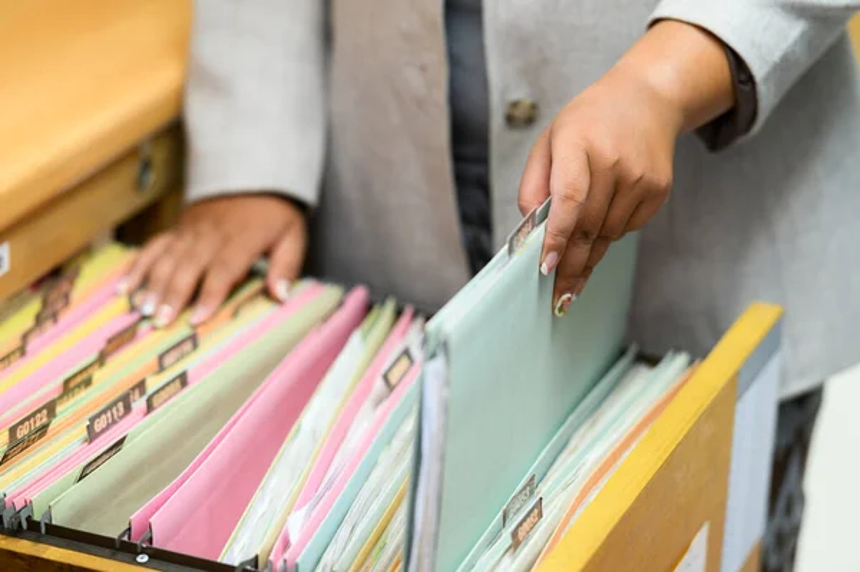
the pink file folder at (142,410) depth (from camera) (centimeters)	108.4
